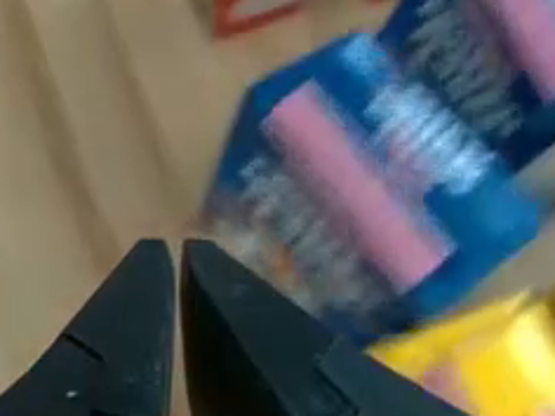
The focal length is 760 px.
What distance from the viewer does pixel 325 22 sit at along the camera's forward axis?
0.360 meters

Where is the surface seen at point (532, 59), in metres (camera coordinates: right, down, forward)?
(0.067, -0.041, 0.222)

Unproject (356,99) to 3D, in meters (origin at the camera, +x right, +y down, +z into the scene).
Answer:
(0.019, -0.027, 0.199)

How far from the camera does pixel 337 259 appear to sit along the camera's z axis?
211mm

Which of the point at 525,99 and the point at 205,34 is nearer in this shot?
the point at 525,99

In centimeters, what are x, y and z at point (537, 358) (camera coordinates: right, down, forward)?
(5.5, 3.2, 18.3)

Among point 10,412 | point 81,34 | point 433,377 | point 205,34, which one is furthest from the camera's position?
point 81,34

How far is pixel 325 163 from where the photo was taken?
194 mm

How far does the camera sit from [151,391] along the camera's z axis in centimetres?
6.5

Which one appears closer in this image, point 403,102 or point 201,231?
point 403,102

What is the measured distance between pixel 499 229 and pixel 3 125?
246 millimetres

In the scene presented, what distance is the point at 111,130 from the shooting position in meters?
0.365

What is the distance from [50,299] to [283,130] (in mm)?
177

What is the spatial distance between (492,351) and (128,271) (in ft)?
0.369

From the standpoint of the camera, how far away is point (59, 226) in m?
0.342

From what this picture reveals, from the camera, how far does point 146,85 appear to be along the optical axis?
330 millimetres

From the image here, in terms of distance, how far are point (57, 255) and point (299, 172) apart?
0.569 feet

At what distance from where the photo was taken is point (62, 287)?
1.088ft

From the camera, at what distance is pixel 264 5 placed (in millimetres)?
332

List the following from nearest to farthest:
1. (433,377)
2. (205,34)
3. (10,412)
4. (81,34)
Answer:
1. (10,412)
2. (433,377)
3. (205,34)
4. (81,34)

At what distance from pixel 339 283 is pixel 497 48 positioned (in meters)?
0.082

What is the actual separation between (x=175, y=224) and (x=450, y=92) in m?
0.146

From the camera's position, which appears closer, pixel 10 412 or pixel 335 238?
pixel 10 412
